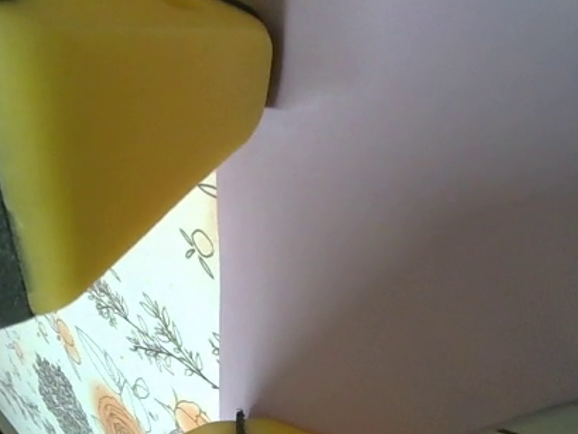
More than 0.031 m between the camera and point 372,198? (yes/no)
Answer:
Yes.
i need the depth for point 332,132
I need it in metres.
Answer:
0.072 m.
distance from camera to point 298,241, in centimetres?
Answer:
8.3 cm.
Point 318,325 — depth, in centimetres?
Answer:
8.5 cm.
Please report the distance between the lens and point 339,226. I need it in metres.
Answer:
0.076 m.
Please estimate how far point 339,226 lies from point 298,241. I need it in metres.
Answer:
0.009 m.
